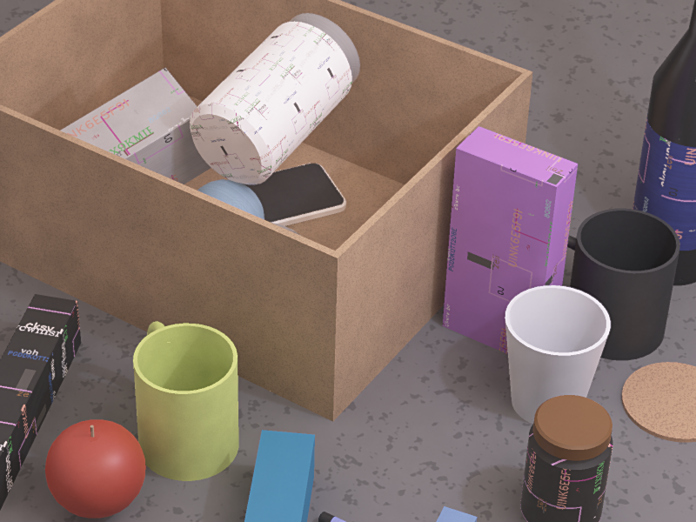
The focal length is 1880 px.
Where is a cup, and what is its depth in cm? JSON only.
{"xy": [553, 331], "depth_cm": 152.0}
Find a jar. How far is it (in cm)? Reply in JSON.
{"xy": [275, 98], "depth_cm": 153.7}
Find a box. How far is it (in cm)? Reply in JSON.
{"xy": [504, 230], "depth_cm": 149.3}
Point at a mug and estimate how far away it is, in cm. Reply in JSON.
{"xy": [627, 291], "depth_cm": 151.8}
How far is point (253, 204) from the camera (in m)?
1.566
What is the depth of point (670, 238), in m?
1.553
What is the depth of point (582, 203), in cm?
172.9
